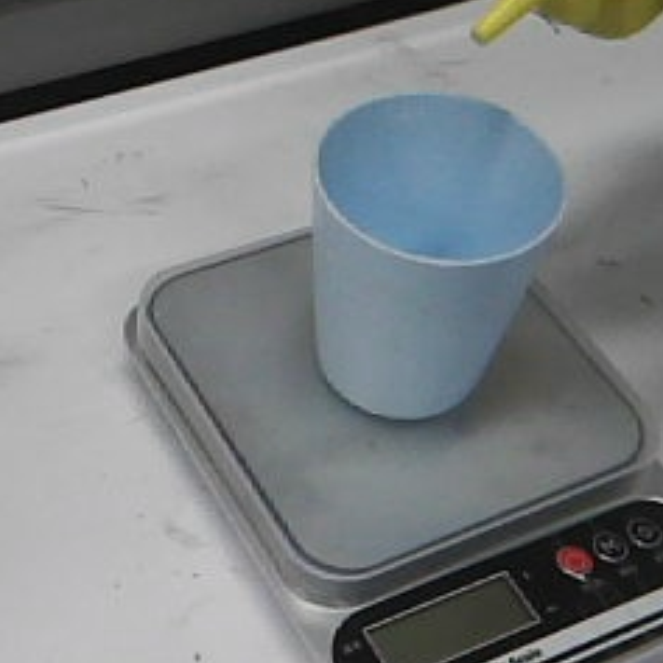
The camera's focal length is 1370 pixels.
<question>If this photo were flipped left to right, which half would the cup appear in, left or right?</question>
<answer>left</answer>
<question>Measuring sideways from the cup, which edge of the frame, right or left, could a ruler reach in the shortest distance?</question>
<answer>right</answer>
